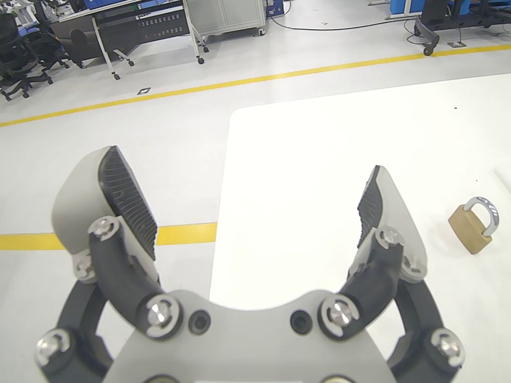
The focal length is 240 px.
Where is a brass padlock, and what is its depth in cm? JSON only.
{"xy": [464, 223], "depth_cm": 25.6}
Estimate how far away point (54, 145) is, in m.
2.06
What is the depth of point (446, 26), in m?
2.10
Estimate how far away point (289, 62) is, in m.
2.47
